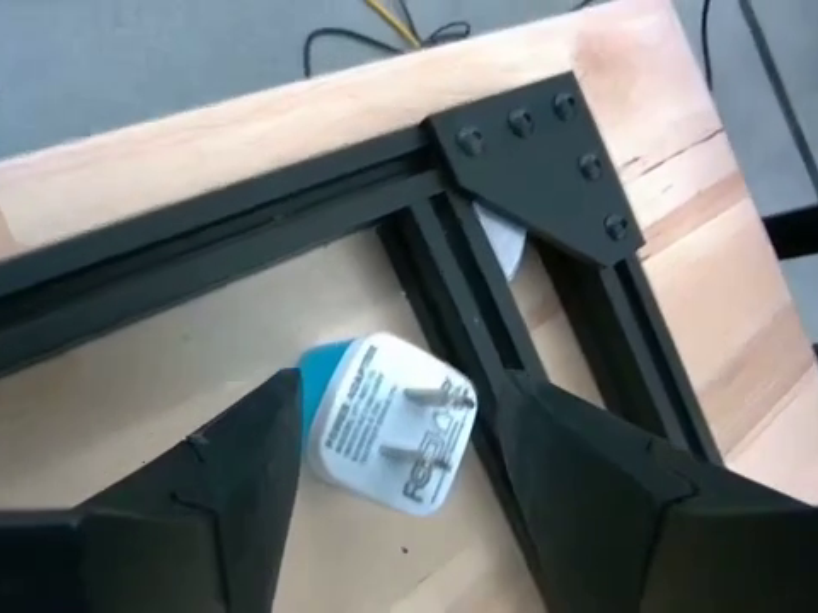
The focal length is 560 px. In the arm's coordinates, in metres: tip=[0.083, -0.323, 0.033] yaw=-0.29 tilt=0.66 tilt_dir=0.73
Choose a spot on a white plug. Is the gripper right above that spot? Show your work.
White plug: pixel (384, 428)
Going straight down, the gripper lands at: (414, 397)
Error right in the picture ≈ -0.006 m
Error up in the picture ≈ -0.006 m
Picture right, in the arm's axes = (cos(yaw), sin(yaw)) = (cos(-0.29), sin(-0.29)) = (0.958, -0.286)
Picture up, in the arm's axes = (-sin(yaw), cos(yaw)) = (0.286, 0.958)
Move = error right × picture right + error up × picture up = -0.006 × (0.958, -0.286) + (-0.006) × (0.286, 0.958) = (-0.007, -0.004) m
New position = tip + move = (0.083, -0.323) + (-0.007, -0.004) = (0.076, -0.327) m
Length of the move = √((-0.007)² + (-0.004)²) = 0.008 m
Lined up (within 0.02 m)? 0.008 < 0.02, so yes
